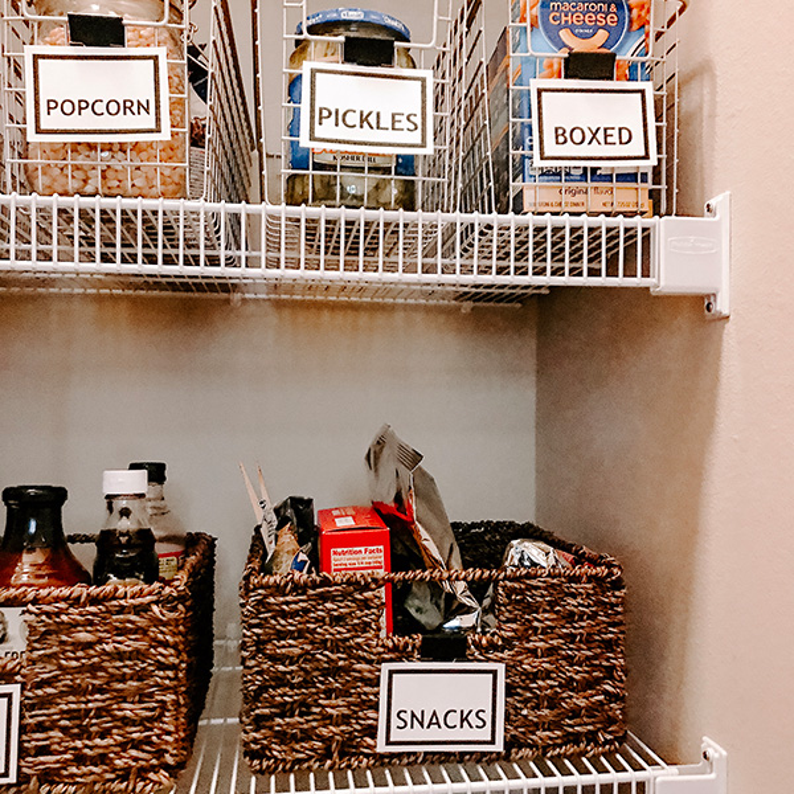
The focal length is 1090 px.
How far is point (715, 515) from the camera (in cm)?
76.8
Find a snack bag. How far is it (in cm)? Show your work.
Location: (418, 533)
Edge pixels: (381, 428), (453, 626)
Span in the image = √((453 − 381)² + (626 − 428)²) = 211 px
Actual span ≈ 16.0 cm
Distance from the camera = focal length × actual span / span in the image = 1090 × 16.0 / 211 = 82.7 cm
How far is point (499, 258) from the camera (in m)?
0.90
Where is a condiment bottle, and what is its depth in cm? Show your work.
Location: (162, 520)
Edge pixels: (148, 461), (174, 576)
Span in the image = √((174 − 148)² + (576 − 461)²) = 118 px
Actual span ≈ 9.7 cm
Distance from the camera = focal length × actual span / span in the image = 1090 × 9.7 / 118 = 89.6 cm
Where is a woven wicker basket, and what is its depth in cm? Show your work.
Location: (350, 651)
Edge pixels: (244, 672), (622, 641)
Span in the image = √((622 − 244)² + (672 − 641)²) = 379 px
Actual span ≈ 26.7 cm
Distance from the camera = focal length × actual span / span in the image = 1090 × 26.7 / 379 = 76.8 cm
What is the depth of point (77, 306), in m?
1.02
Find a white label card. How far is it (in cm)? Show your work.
Location: (97, 94)
Edge pixels: (27, 91), (168, 97)
Span in the image = √((168 − 27)² + (97 − 91)²) = 141 px
Actual span ≈ 9.3 cm
Distance from the camera = focal length × actual span / span in the image = 1090 × 9.3 / 141 = 71.9 cm
